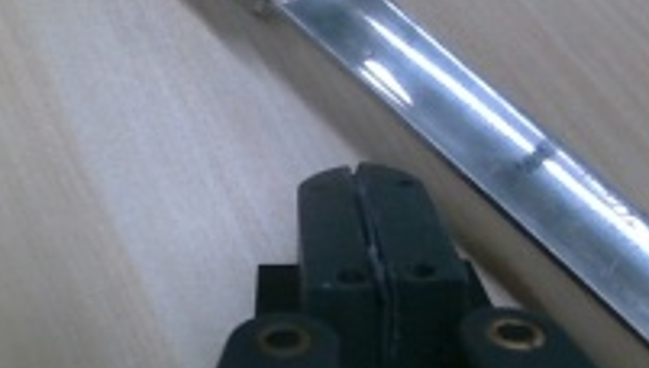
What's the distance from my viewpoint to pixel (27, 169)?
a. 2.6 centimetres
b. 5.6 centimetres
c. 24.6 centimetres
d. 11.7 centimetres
d. 11.7 centimetres
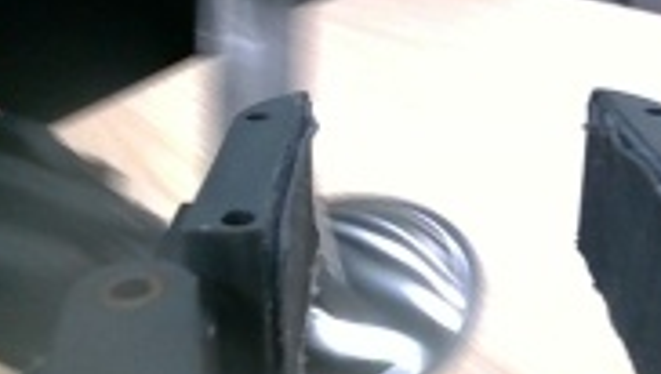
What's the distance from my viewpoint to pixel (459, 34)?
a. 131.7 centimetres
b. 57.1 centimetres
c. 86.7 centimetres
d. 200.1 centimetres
b. 57.1 centimetres
